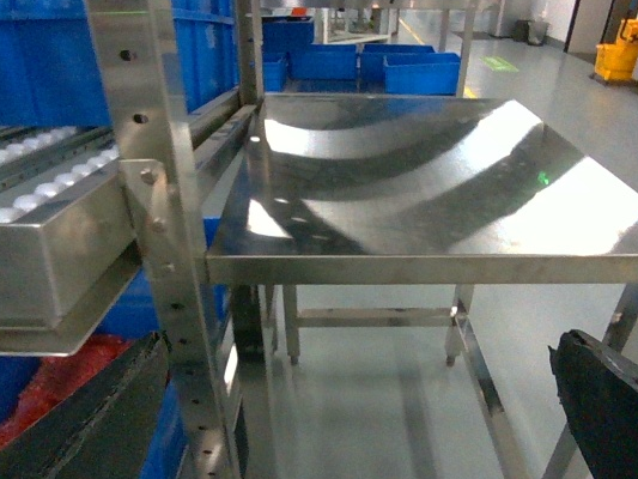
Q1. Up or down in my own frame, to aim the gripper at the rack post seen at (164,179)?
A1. down

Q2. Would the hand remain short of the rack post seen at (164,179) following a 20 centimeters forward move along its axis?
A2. yes

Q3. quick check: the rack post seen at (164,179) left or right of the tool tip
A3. left

